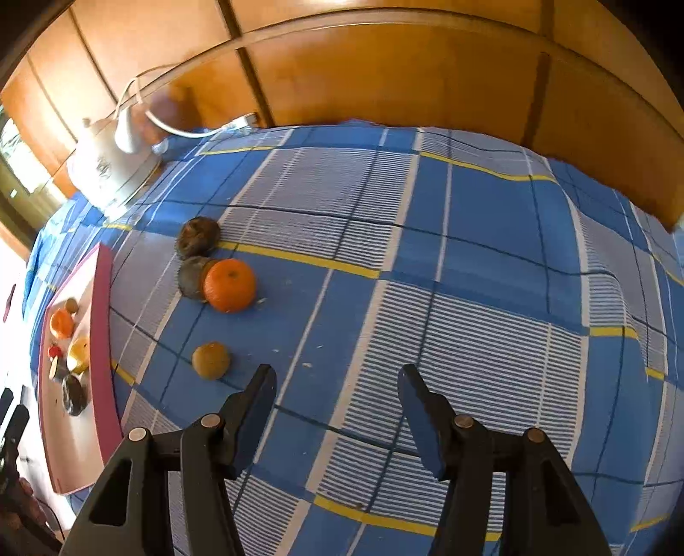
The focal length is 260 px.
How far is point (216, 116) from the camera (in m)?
0.342
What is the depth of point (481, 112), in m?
0.229
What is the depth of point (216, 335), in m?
0.186
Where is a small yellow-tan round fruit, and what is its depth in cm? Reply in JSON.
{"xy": [210, 358], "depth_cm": 15.7}
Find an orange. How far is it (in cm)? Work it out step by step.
Pixel: (231, 280)
Endpoints: (229, 258), (229, 312)
Span in the image = 312 - 258 = 54 px
Physical span: about 3.8 cm
Distance = focal length * physical span / span in the image = 260 * 3.8 / 54 = 18.3 cm
